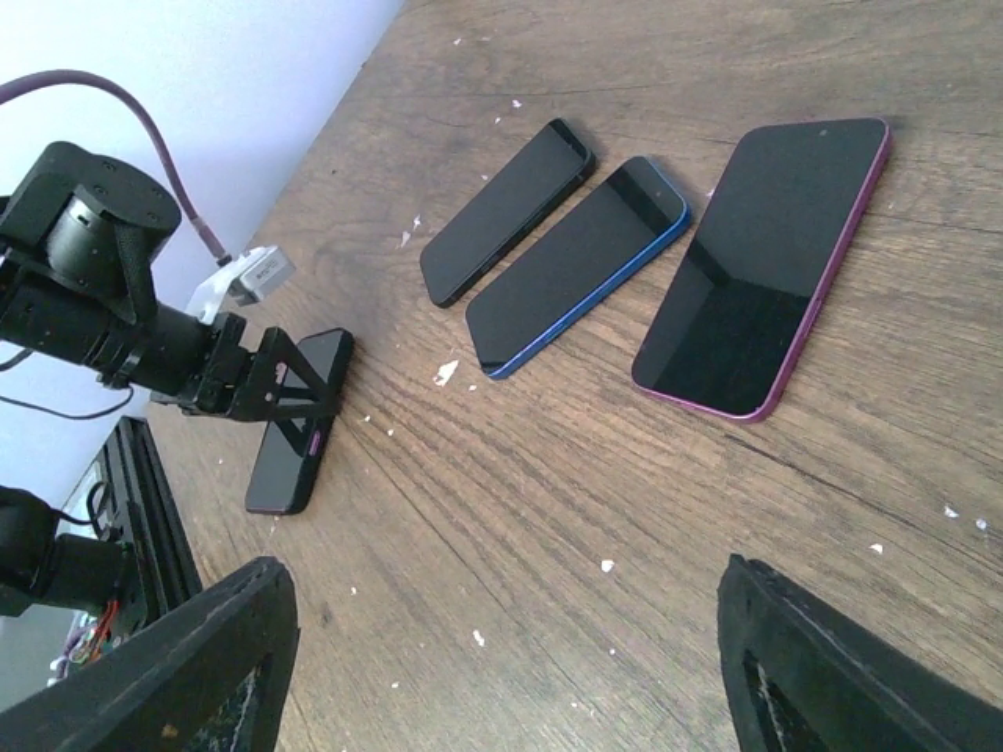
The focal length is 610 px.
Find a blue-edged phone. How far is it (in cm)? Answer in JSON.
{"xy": [632, 218], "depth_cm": 33.6}
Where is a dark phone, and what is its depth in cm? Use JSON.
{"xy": [555, 163], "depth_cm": 40.1}
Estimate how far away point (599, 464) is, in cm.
29.4
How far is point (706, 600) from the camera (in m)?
0.236
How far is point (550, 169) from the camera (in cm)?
40.2
